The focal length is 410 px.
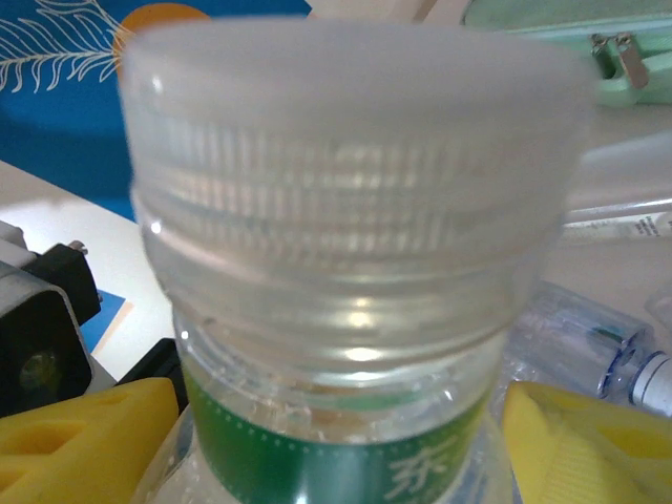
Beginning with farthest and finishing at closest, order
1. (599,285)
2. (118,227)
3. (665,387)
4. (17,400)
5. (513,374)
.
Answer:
(118,227) → (599,285) → (513,374) → (665,387) → (17,400)

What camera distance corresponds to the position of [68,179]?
551 millimetres

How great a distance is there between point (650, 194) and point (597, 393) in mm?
124

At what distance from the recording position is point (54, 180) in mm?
544

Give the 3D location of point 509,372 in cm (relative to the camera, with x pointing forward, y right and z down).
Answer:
(26.9, 11.5, 7.9)

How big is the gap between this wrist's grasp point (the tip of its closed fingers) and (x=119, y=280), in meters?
0.638

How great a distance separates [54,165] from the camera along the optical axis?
537mm

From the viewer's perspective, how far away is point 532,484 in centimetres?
8.1

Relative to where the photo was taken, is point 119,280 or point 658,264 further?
point 119,280

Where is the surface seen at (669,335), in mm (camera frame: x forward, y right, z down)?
(215, 177, 44)

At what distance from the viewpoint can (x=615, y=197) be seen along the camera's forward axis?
0.859 feet

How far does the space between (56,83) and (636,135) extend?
618mm

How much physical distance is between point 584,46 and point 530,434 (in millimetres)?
311

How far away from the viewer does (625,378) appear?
0.719ft

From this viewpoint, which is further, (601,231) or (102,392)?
(601,231)

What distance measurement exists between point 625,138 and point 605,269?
0.365ft

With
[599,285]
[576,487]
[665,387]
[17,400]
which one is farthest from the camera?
[599,285]

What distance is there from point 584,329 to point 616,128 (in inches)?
7.27

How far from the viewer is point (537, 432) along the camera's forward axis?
0.079m

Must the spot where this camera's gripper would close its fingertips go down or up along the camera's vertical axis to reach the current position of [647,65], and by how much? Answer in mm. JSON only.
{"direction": "up", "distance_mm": 158}

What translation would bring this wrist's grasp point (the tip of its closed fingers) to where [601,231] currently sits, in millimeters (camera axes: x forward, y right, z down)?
(179, 177, -47)

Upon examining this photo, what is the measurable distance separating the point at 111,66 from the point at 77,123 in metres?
0.086

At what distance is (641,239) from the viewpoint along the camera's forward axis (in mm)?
273

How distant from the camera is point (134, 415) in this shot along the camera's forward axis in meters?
0.077

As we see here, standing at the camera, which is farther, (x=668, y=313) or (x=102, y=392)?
(x=668, y=313)

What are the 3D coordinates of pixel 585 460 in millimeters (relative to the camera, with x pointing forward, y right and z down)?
(64, 40, 33)

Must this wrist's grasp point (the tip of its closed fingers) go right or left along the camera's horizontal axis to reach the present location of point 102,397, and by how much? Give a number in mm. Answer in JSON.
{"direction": "left", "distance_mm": 47}
